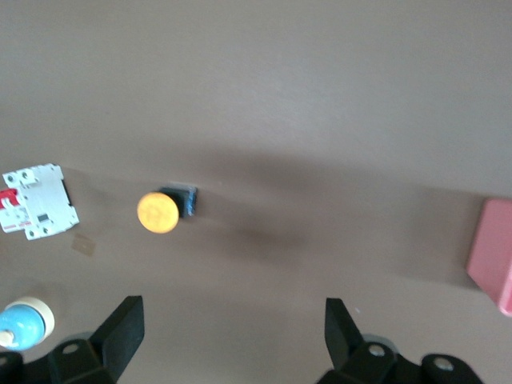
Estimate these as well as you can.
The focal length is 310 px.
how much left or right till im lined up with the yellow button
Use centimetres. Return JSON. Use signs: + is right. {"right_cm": -8.3}
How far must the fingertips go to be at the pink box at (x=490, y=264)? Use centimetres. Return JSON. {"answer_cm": 29.3}
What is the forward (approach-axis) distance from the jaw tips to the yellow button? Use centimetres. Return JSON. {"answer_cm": 13.3}
